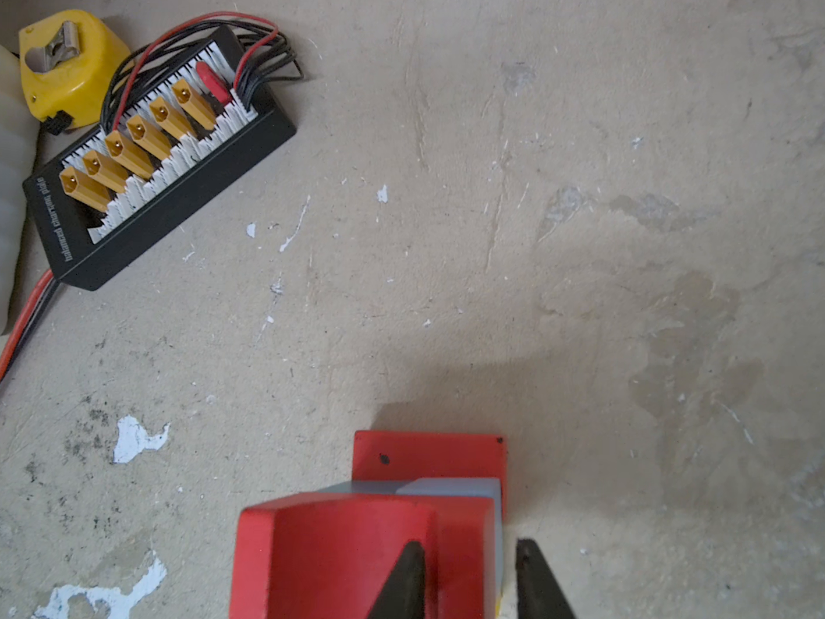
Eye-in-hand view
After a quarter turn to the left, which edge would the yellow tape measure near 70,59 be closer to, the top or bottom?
Bottom
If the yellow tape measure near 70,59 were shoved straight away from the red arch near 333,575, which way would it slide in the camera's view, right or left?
Left
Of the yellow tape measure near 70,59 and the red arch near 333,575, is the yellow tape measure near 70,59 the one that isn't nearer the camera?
Yes
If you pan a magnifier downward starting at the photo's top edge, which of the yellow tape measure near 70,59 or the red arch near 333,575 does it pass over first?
The yellow tape measure
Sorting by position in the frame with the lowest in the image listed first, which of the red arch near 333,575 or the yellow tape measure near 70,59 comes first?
The red arch
